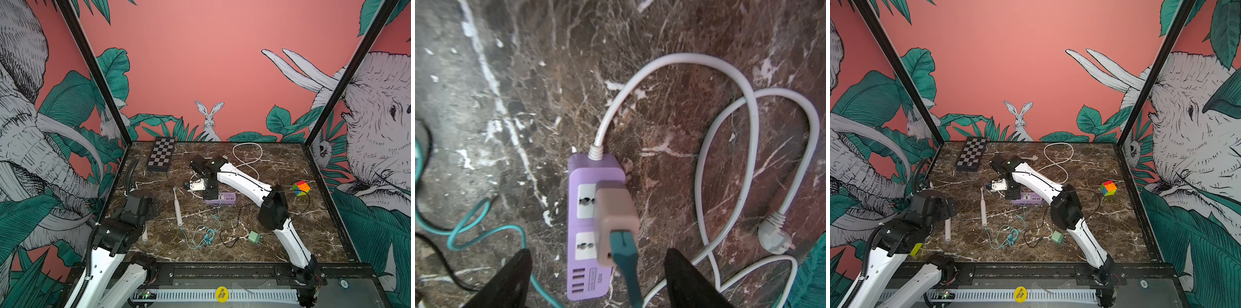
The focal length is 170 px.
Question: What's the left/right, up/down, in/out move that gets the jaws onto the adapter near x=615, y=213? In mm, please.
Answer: right by 11, up by 9, forward by 22

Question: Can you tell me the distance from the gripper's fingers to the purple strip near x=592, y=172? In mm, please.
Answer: 63

